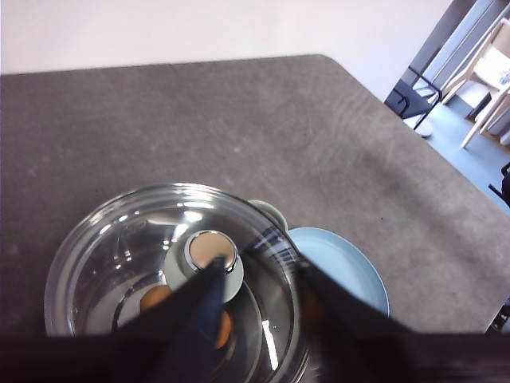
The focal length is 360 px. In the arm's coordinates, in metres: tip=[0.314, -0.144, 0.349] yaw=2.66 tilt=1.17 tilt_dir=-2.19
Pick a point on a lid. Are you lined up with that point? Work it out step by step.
Lid: at (120, 264)
Where the gripper would land if it went straight down: (229, 321)
Error right in the picture ≈ -0.075 m
Error up in the picture ≈ 0.135 m
Picture right, in the arm's axes = (cos(yaw), sin(yaw)) = (cos(2.66), sin(2.66)) = (-0.886, 0.463)
Picture up, in the arm's axes = (-sin(yaw), cos(yaw)) = (-0.463, -0.886)
Move = error right × picture right + error up × picture up = -0.075 × (-0.886, 0.463) + 0.135 × (-0.463, -0.886) = (0.004, -0.154) m
Goal = tip + move = (0.314, -0.144) + (0.004, -0.154) = (0.318, -0.298) m
Length of the move = √(0.004² + (-0.154)²) = 0.154 m
Lined up (within 0.02 m)? 0.154 ≥ 0.02, so no
